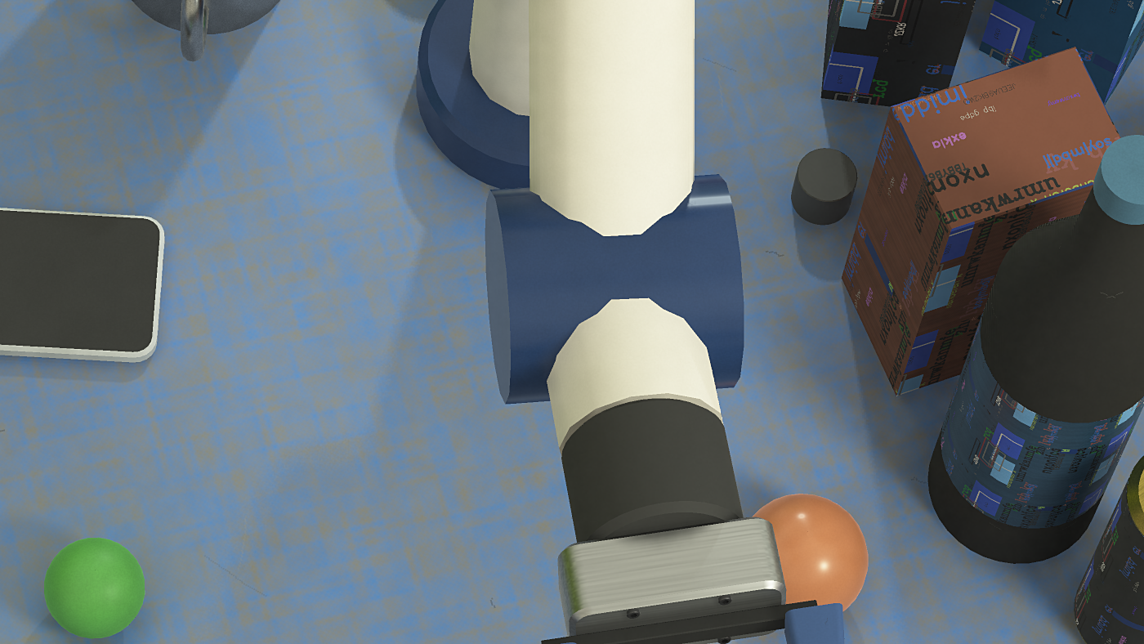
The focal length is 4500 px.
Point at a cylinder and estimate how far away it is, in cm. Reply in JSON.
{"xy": [824, 186], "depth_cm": 201.7}
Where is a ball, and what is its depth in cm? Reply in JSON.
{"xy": [94, 588], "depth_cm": 188.9}
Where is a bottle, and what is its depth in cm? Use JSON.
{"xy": [1050, 377], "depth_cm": 180.5}
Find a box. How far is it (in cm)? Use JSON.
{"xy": [967, 204], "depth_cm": 185.9}
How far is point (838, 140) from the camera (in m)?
2.055
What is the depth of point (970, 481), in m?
1.922
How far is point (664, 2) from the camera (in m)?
1.697
